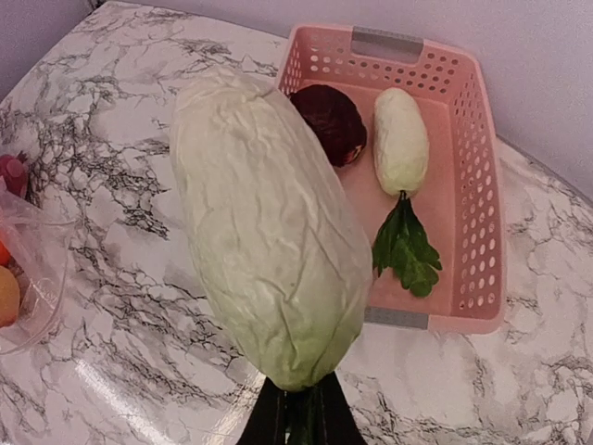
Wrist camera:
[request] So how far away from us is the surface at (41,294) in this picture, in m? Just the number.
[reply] 0.291
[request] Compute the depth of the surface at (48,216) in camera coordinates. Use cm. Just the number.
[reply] 33.2
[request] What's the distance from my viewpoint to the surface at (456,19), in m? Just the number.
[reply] 0.269
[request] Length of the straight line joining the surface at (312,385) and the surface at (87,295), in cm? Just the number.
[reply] 31.5
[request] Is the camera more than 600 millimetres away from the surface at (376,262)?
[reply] nope
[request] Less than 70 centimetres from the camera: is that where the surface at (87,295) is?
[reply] yep
